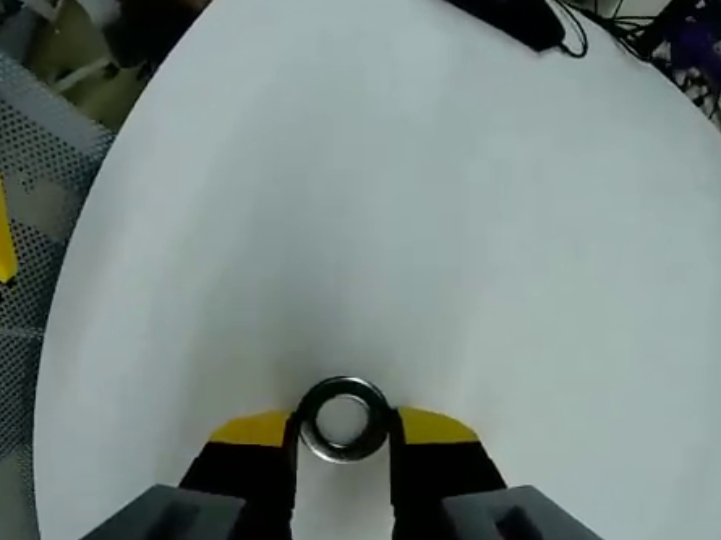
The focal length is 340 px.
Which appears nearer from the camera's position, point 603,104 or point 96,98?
point 603,104

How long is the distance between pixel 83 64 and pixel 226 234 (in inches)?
65.04

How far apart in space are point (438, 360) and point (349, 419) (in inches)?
1.69

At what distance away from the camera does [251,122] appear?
0.146 metres

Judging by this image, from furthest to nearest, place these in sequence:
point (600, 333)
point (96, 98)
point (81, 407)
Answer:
point (96, 98), point (600, 333), point (81, 407)

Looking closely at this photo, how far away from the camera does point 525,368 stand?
138mm

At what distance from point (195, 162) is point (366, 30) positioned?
125mm

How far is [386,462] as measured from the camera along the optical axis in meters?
0.124

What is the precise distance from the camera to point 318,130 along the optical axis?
148 mm

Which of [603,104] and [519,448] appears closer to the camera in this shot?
[519,448]

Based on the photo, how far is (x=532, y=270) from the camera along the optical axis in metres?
0.147

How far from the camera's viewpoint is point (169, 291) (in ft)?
0.420

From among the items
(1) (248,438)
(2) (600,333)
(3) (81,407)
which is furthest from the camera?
(2) (600,333)

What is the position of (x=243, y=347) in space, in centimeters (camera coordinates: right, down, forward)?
(-4.6, 3.1, 12.8)

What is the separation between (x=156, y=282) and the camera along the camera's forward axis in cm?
12.8

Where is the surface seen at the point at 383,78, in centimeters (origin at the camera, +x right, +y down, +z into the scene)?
(1.4, -9.9, 15.8)

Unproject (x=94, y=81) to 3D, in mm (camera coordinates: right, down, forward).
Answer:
(-1072, -776, 924)

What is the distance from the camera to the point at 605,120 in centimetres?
17.5

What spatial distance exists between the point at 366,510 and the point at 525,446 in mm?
77

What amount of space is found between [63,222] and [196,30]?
142 mm

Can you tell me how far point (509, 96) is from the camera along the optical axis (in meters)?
0.166

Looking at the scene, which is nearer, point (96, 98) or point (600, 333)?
point (600, 333)

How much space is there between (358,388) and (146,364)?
0.296 ft
